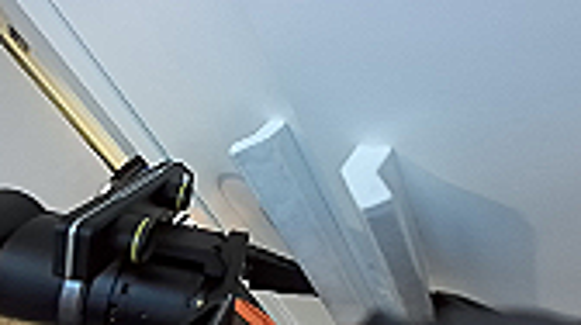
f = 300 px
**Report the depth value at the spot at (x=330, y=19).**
about 10.0 centimetres

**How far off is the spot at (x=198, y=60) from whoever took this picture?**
about 17.8 centimetres

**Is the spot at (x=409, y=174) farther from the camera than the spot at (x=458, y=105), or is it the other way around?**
the spot at (x=409, y=174)

